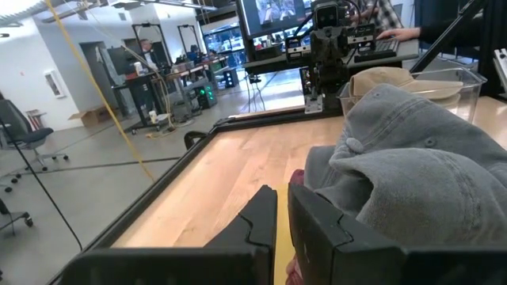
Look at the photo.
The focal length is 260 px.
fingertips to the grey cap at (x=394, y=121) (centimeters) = 15.7
